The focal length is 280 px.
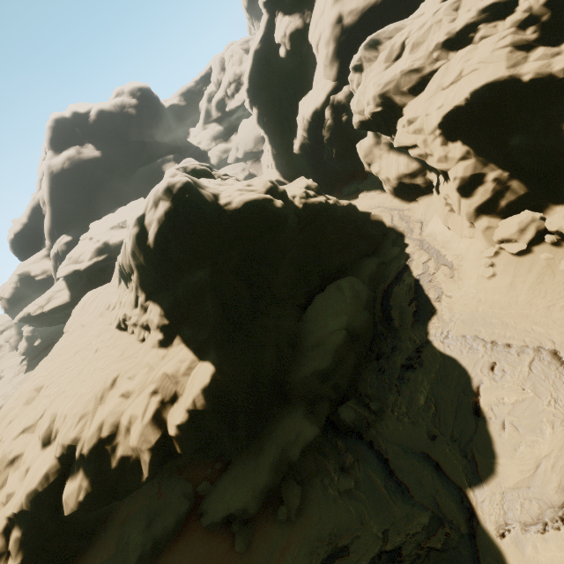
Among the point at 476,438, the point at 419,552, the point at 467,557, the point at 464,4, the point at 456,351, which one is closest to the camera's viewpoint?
the point at 467,557

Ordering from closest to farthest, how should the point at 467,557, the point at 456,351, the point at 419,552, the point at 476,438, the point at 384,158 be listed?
1. the point at 467,557
2. the point at 419,552
3. the point at 476,438
4. the point at 456,351
5. the point at 384,158

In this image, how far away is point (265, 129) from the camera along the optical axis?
39438 millimetres

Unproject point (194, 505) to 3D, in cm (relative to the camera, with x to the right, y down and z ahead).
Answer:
(-345, 879, 1110)

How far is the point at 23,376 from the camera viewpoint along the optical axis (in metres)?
62.0

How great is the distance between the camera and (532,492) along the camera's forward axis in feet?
23.6

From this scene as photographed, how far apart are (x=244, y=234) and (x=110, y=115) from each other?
94.0 metres

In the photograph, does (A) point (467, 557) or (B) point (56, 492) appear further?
(B) point (56, 492)

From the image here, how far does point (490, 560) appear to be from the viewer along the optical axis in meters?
6.73

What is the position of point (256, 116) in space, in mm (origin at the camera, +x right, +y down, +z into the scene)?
(-3601, -22888, 39062)

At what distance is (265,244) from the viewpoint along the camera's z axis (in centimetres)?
1336

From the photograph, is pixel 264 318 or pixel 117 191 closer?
pixel 264 318

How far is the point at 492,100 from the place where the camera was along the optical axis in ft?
41.5

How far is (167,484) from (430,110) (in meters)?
21.2

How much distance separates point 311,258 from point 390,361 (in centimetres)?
797

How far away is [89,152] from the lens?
71250 millimetres

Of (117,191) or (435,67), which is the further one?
(117,191)

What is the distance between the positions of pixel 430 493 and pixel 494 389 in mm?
3988

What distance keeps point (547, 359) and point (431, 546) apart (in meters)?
6.74

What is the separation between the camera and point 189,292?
11.6 m

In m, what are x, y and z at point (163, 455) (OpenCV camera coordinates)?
(-4.15, 6.06, 9.88)

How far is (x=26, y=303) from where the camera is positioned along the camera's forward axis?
73625 millimetres

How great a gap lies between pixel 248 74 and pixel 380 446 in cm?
4333
